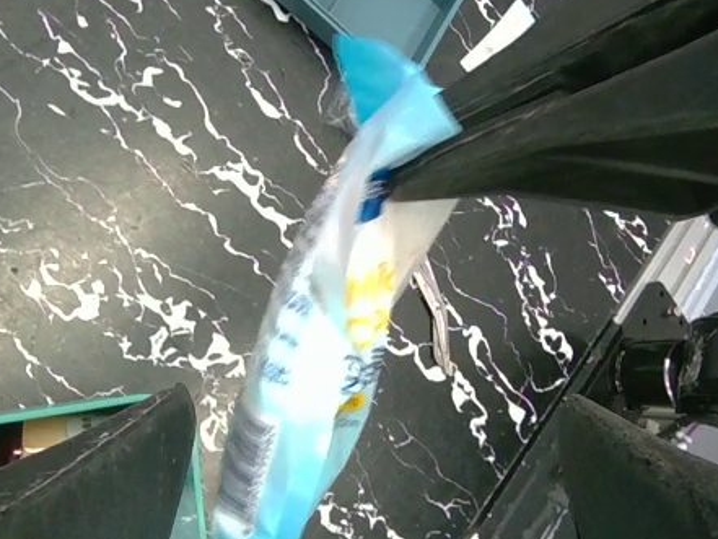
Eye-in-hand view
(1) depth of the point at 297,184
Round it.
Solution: 46 cm from the camera.
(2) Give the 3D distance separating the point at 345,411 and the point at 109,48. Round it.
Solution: approx 34 cm
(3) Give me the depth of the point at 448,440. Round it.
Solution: Around 49 cm.
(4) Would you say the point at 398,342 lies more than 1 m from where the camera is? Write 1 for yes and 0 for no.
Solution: 0
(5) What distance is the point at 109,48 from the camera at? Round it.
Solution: Its depth is about 41 cm.
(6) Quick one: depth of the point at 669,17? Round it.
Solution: The camera is 12 cm from the point at 669,17.
